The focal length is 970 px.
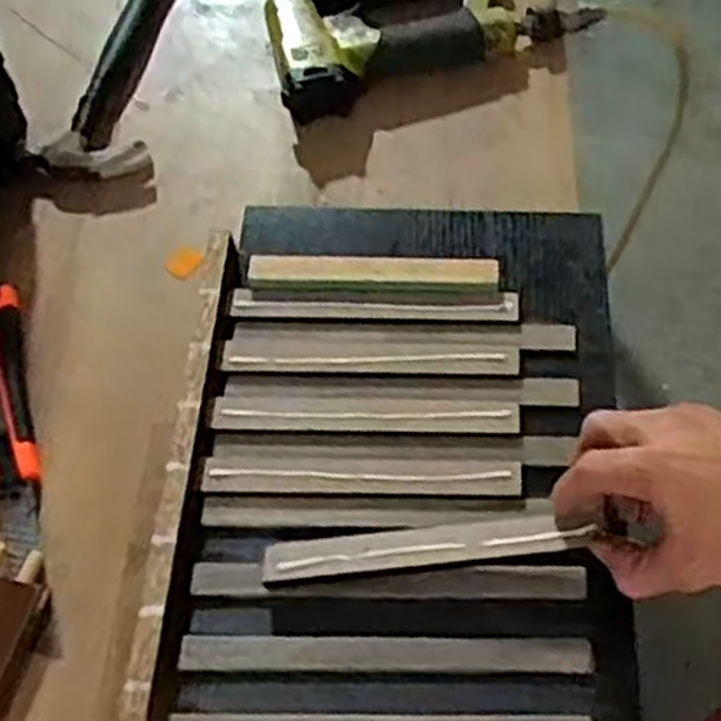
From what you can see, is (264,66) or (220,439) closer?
(220,439)

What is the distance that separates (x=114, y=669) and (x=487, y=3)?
1.665 feet

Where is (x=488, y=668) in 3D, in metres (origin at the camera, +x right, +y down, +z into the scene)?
(0.064, 0.152, 0.486)

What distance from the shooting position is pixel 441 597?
1.652 ft

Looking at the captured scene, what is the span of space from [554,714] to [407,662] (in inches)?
2.98

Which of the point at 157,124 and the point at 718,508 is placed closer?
the point at 718,508

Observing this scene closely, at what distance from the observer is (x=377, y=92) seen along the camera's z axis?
681 mm

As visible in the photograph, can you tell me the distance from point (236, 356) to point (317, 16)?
26.8 centimetres

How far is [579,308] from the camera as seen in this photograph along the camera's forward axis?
22.90 inches

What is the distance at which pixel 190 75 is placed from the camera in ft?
2.390

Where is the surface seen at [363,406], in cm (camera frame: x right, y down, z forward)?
(0.2, 2.6, 55.7)

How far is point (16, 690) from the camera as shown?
1.719ft

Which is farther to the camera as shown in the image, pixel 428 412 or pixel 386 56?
pixel 386 56

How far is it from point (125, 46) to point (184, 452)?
34.2 centimetres

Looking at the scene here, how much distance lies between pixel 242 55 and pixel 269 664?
445 mm

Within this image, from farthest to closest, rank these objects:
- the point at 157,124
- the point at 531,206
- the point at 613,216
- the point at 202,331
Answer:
the point at 613,216 > the point at 157,124 > the point at 531,206 > the point at 202,331

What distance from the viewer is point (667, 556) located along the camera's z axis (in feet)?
1.404

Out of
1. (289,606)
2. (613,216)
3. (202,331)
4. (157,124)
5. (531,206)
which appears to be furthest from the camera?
(613,216)

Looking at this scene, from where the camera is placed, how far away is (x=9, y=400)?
58.5 cm

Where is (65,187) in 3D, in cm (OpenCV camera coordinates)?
(-19.3, -11.6, 66.5)

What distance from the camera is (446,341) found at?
574mm

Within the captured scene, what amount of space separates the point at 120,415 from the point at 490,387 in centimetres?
21.3

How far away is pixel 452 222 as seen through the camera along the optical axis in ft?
2.043
